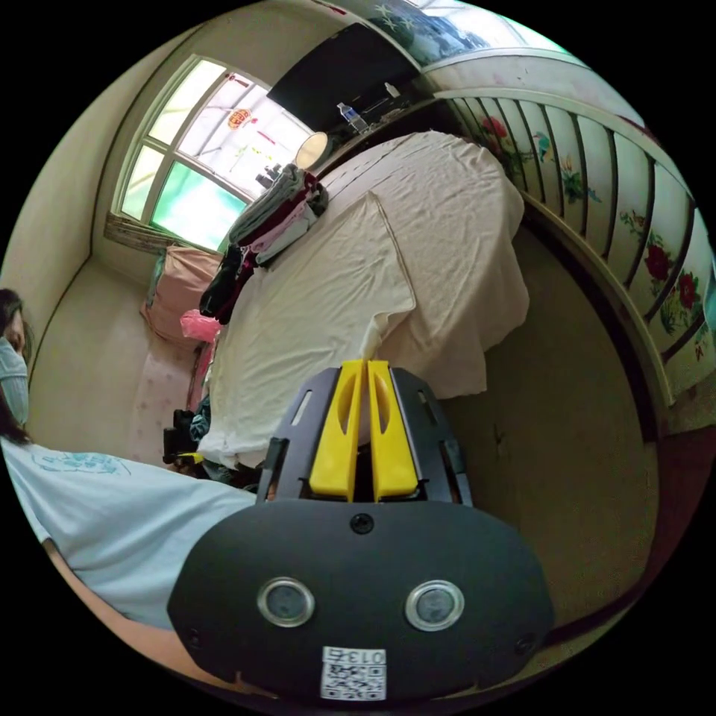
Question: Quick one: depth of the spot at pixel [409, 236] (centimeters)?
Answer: 34

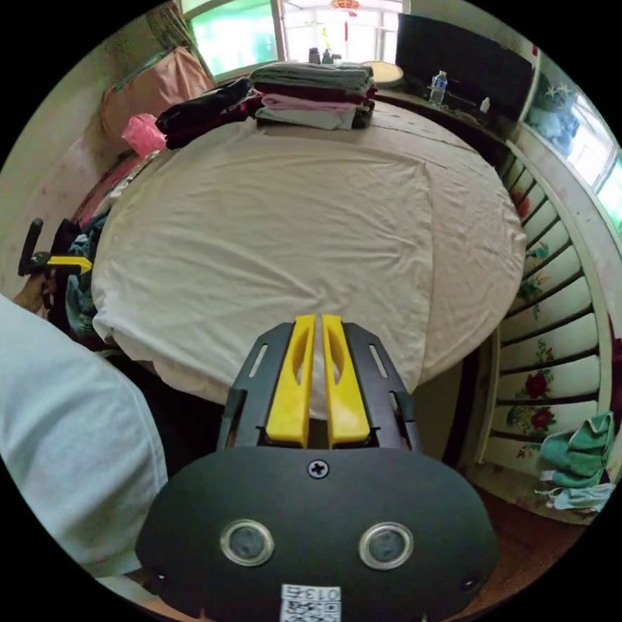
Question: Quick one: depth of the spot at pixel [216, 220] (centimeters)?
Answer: 35

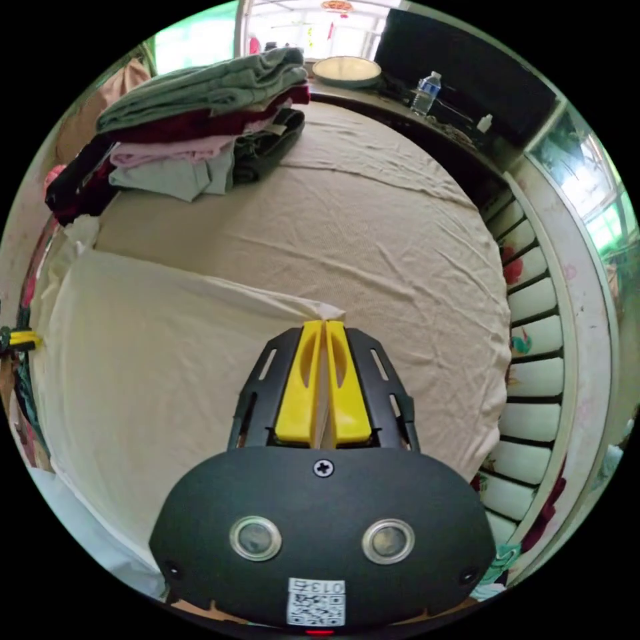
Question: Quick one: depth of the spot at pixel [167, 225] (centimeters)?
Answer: 21

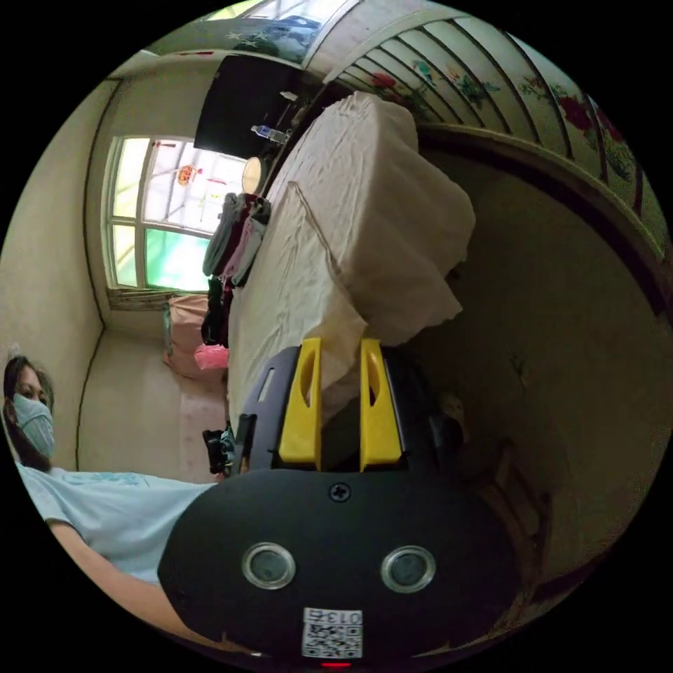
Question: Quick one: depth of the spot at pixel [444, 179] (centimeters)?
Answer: 22

